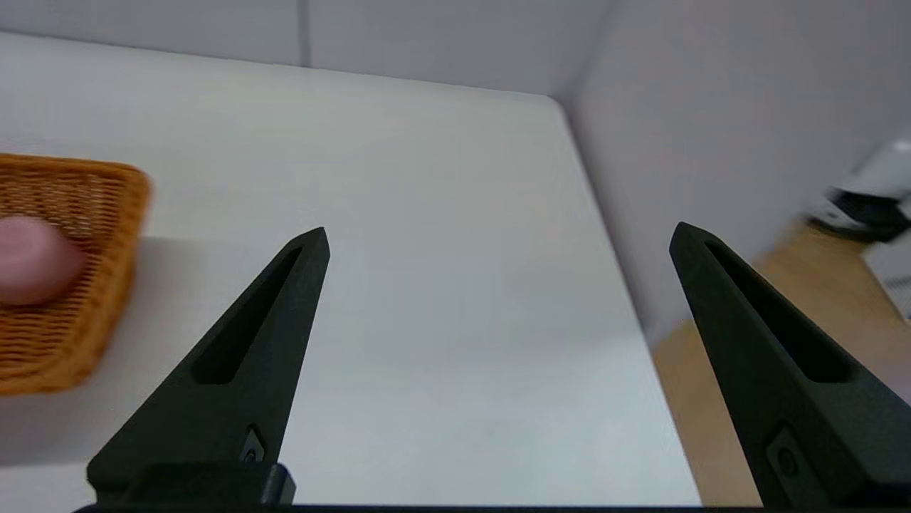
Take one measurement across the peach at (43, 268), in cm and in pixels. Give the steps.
Real size ≈ 6.2 cm
Opposite edges: (43, 220), (43, 301)
Apparent size = 301 - 220 = 81 px
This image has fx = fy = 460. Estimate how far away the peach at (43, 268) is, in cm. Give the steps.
Depth = focal length * real size / apparent size = 460 * 6.2 / 81 = 35.2 cm
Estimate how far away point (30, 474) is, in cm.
29.8
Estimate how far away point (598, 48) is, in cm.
63.4
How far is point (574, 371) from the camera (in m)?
0.43
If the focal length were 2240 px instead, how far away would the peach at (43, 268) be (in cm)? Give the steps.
Depth = focal length * real size / apparent size = 2240 * 6.2 / 81 = 171.5 cm
